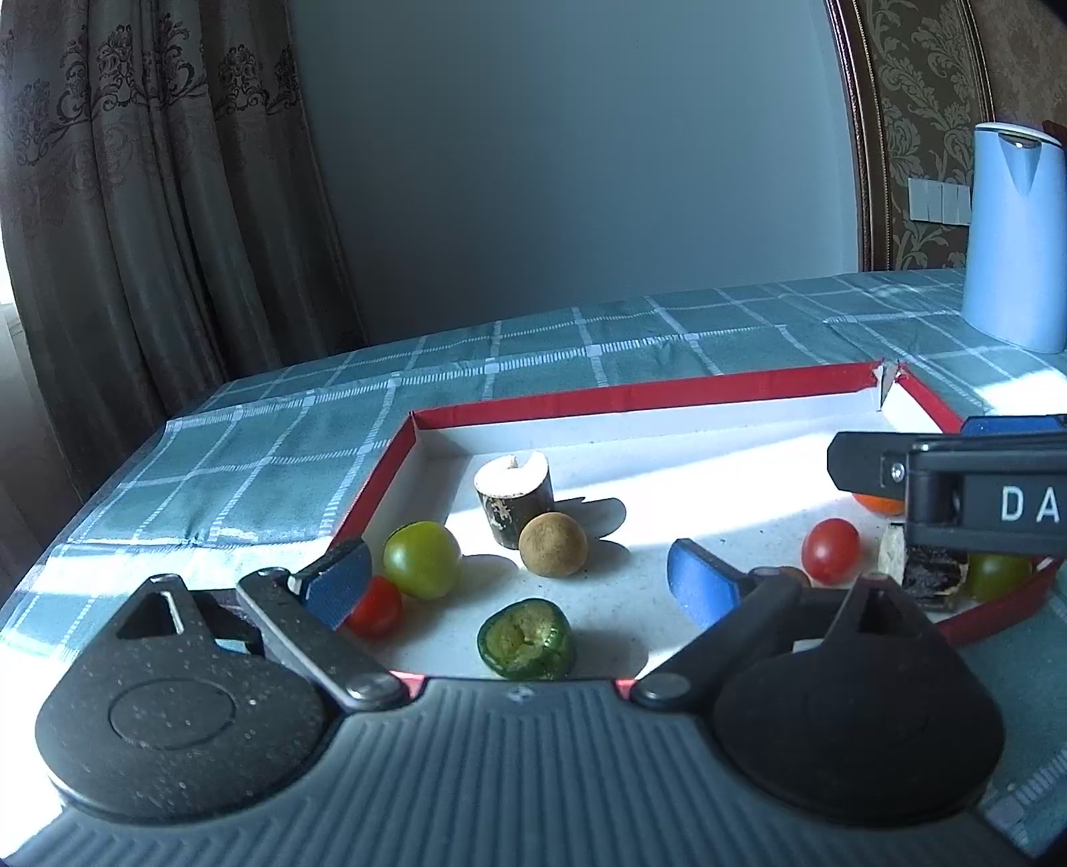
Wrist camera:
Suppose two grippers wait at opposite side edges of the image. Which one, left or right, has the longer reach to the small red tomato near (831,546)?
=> Left
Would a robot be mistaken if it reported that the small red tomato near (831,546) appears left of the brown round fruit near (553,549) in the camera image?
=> Yes
